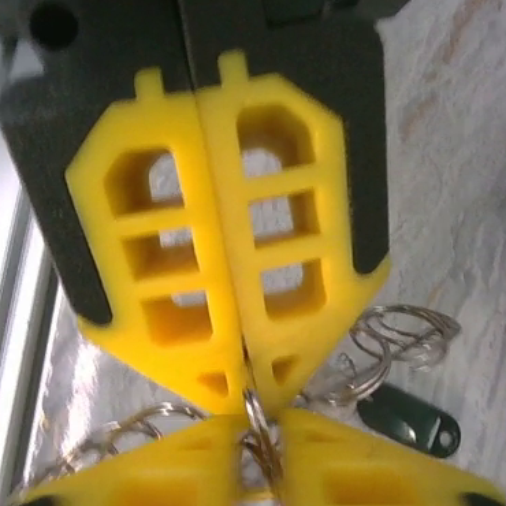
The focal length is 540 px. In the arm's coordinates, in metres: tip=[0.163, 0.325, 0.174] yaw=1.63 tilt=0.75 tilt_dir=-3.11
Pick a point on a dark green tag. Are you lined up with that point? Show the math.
Dark green tag: pixel (406, 417)
Spot straight below the gripper: (251, 417)
Gap right in the picture ≈ 0.068 m
Gap up in the picture ≈ -0.001 m
Picture right, in the arm's axes = (cos(yaw), sin(yaw)) = (cos(1.63), sin(1.63)) = (-0.059, 0.998)
Picture up, in the arm's axes = (-sin(yaw), cos(yaw)) = (-0.998, -0.059)
Move = gap right × picture right + gap up × picture up = 0.068 × (-0.059, 0.998) + (-0.001) × (-0.998, -0.059) = (-0.003, 0.068) m
New position = tip + move = (0.163, 0.325) + (-0.003, 0.068) = (0.160, 0.393) m
Distance to move = √((-0.003)² + 0.068²) = 0.068 m
Lined up (within 0.02 m)? 0.068 ≥ 0.02, so no
